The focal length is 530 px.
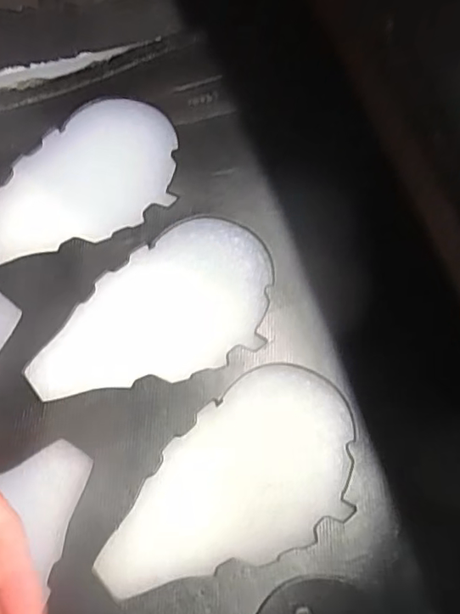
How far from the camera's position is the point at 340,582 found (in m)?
0.29

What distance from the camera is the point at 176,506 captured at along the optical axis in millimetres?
298

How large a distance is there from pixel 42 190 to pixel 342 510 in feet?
0.95

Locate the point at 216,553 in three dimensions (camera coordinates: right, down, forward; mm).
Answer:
(-8, 141, 292)

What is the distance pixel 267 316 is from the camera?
0.35 m

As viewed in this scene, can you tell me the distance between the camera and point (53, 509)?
0.937 ft

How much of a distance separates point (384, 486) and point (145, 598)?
155 millimetres

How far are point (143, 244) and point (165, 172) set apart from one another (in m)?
0.06

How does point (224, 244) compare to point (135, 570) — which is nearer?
point (135, 570)

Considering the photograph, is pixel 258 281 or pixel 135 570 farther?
pixel 258 281

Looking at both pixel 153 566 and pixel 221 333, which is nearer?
pixel 153 566

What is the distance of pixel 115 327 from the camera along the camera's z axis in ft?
1.11

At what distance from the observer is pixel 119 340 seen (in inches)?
13.14

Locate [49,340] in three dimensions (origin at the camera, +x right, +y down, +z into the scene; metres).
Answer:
(-0.116, 0.022, 0.327)

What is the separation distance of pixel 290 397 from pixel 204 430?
0.06m

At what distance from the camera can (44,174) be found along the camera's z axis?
0.38m

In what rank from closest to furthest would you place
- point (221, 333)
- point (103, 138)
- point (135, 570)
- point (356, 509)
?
point (135, 570)
point (356, 509)
point (221, 333)
point (103, 138)

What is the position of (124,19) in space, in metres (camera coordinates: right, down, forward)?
(-0.089, -0.234, 0.449)

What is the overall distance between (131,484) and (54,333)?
10.8cm

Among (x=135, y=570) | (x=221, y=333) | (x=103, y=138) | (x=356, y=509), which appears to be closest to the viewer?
(x=135, y=570)

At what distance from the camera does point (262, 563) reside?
293 mm

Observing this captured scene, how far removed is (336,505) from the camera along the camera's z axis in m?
0.31

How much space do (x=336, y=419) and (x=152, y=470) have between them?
11.8 cm
